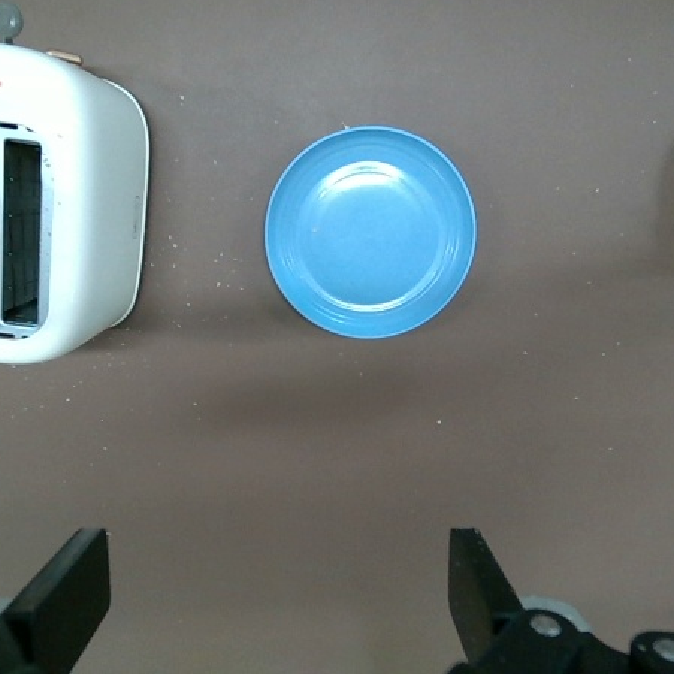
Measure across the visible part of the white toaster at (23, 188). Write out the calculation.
Physical span ≈ 21.7 cm
Edge pixels: (23, 47), (23, 362)
Apparent span = 362 - 47 = 315 px
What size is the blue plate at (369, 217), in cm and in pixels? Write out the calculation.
Physical span ≈ 19.8 cm
Edge pixels: (370, 126), (370, 337)
Apparent span = 337 - 126 = 211 px
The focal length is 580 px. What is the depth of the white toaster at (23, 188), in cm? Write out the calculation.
Depth = focal length × physical span / apparent span = 580 × 21.7 / 315 = 40.0 cm
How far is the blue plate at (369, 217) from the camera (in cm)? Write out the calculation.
Depth = focal length × physical span / apparent span = 580 × 19.8 / 211 = 54.4 cm
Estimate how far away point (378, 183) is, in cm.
55.0
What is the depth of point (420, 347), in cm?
59.5
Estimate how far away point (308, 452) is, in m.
0.618
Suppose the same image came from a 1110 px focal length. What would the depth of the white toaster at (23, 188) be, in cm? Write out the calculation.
Depth = focal length × physical span / apparent span = 1110 × 21.7 / 315 = 76.5 cm
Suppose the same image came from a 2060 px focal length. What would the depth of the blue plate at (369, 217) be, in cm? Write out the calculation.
Depth = focal length × physical span / apparent span = 2060 × 19.8 / 211 = 193.3 cm
